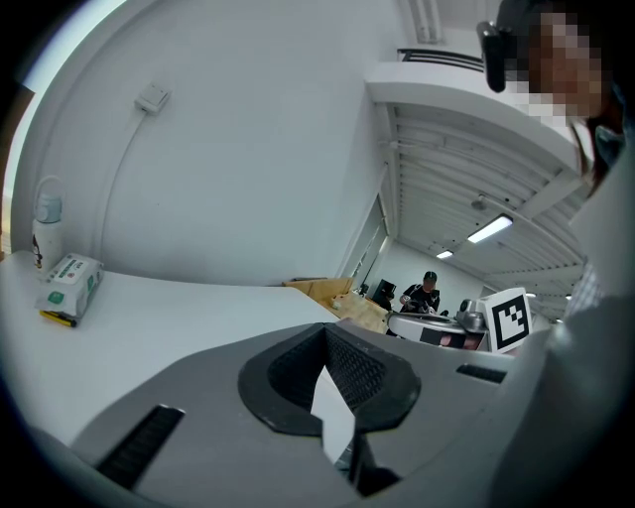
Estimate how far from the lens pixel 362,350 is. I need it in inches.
roughly 2.7 in
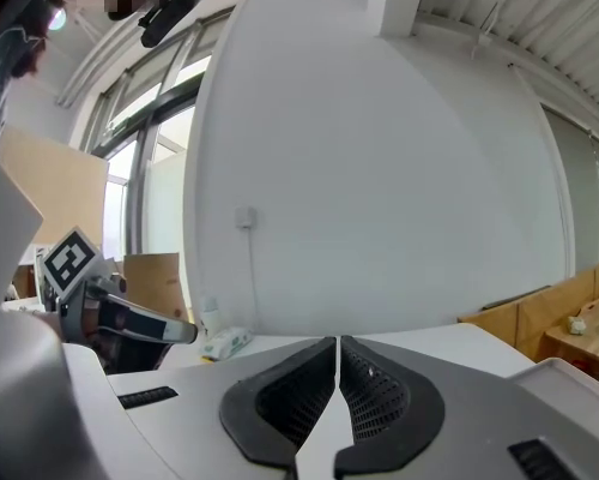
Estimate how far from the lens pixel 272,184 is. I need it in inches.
roughly 31.7 in
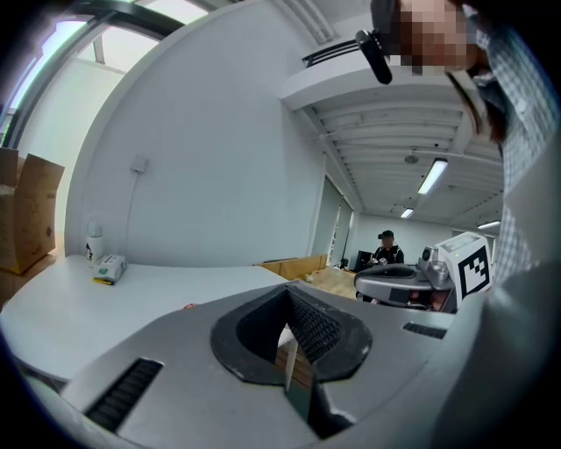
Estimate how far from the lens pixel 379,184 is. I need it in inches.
roughly 112.5 in
